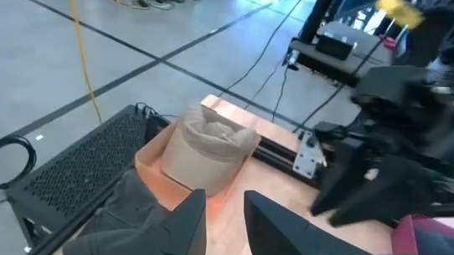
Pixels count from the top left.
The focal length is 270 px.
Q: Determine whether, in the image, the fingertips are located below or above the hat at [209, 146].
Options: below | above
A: below
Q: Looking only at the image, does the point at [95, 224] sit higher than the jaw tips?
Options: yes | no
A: no
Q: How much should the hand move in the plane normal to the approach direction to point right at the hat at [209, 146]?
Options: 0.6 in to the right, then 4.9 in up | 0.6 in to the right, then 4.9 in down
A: 0.6 in to the right, then 4.9 in down
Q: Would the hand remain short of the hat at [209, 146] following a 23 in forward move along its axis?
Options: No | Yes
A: No
